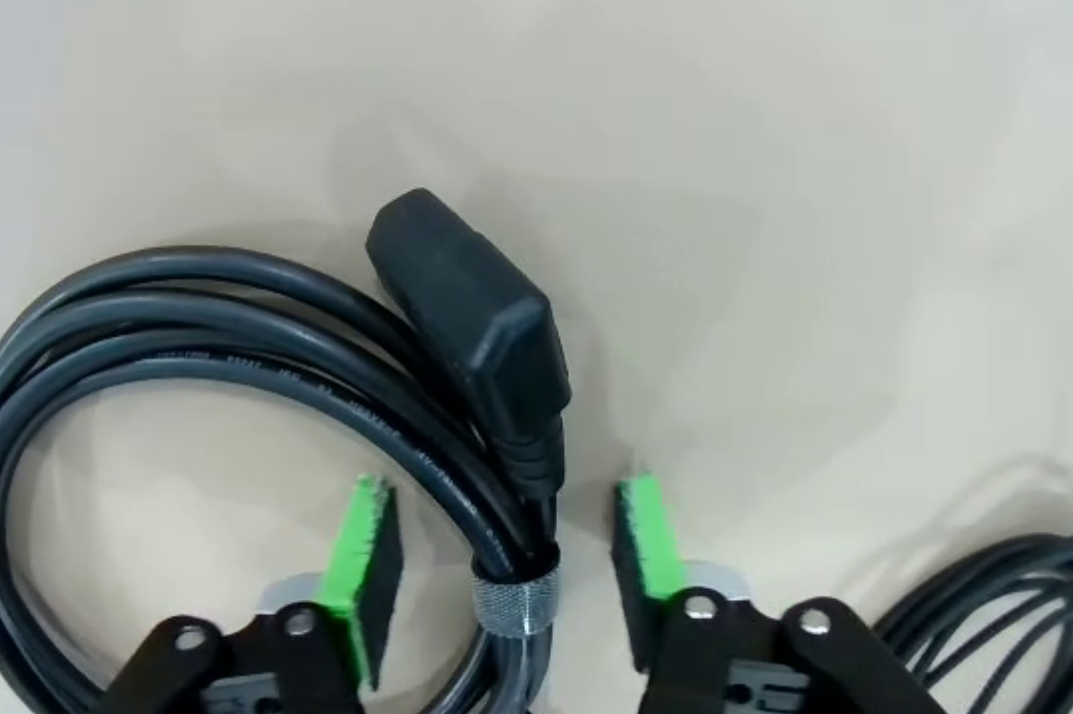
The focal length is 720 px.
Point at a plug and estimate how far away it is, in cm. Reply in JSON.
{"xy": [473, 312], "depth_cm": 10.5}
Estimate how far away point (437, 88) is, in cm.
13.1
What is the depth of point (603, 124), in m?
0.135
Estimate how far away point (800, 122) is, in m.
0.137
